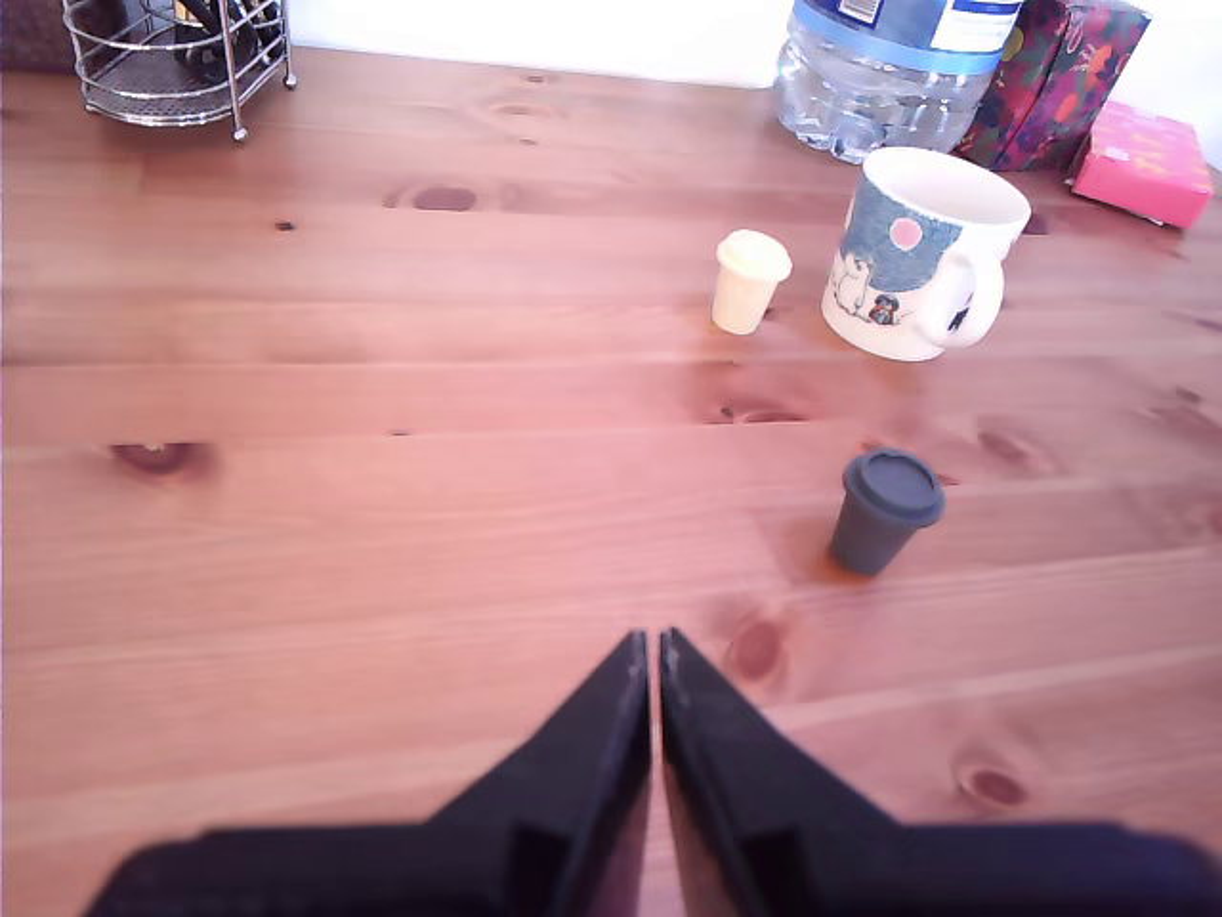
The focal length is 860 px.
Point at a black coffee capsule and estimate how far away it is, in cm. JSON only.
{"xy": [886, 511], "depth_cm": 29.4}
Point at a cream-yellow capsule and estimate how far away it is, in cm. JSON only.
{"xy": [747, 283], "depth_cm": 40.9}
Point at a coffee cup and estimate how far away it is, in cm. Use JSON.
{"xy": [909, 255], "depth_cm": 40.8}
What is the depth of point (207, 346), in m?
0.351
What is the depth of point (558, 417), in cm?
35.7
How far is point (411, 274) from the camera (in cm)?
41.1
